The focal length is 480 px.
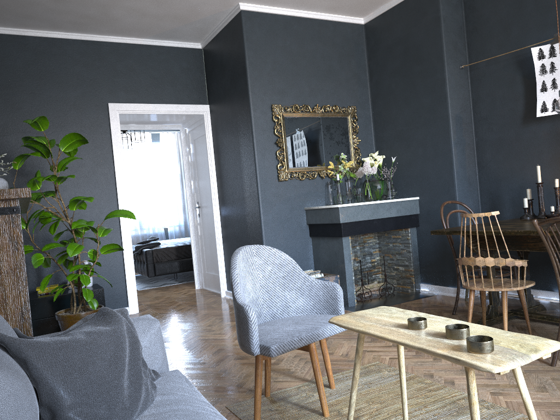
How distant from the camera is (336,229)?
4.58 meters

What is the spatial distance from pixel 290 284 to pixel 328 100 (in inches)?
120

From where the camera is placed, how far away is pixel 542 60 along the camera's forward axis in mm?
3871

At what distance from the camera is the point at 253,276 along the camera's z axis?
2533 millimetres

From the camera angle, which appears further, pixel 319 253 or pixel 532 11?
pixel 319 253

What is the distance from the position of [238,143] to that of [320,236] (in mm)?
1305

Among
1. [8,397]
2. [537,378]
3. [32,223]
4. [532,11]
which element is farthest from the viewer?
[32,223]

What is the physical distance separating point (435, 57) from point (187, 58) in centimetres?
277

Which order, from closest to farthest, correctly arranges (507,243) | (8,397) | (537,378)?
(8,397) < (537,378) < (507,243)

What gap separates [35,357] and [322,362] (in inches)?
83.7

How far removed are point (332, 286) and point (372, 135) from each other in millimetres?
3249

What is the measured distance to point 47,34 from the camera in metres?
4.93

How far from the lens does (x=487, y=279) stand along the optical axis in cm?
330

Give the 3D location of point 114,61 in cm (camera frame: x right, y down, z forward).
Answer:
(-180, -169, 525)

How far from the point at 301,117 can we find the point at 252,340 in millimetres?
3277

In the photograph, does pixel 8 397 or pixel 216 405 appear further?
pixel 216 405

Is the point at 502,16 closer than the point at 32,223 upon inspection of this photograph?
Yes

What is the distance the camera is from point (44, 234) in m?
4.88

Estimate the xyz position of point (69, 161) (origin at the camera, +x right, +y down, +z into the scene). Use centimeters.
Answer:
(-172, -46, 396)

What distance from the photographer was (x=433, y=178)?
4734 millimetres

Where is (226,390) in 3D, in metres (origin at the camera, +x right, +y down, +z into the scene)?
(-0.30, 0.97, 2.72)

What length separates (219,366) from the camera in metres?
3.17

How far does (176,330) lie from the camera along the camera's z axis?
428 centimetres
